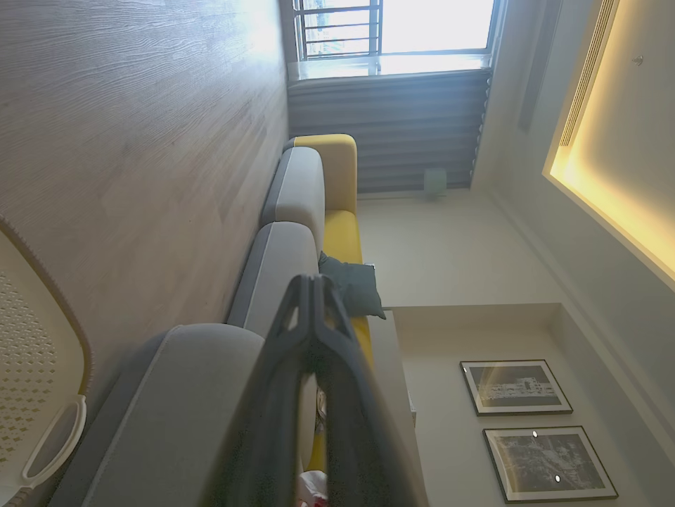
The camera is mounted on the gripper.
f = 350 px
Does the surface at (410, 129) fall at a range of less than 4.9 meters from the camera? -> yes
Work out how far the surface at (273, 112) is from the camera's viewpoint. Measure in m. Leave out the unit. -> 2.43
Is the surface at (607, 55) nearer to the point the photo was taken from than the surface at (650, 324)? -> no
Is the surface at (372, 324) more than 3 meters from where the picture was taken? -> no
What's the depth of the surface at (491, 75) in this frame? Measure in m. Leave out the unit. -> 3.02
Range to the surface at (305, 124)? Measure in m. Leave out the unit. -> 3.32
